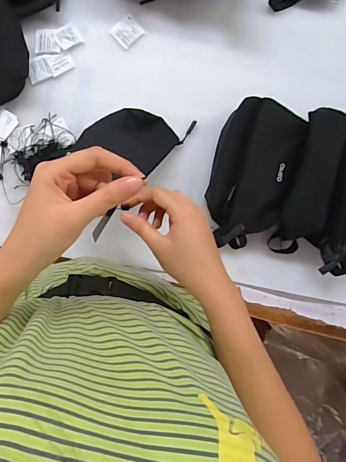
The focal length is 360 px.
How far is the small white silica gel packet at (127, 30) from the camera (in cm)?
55.7
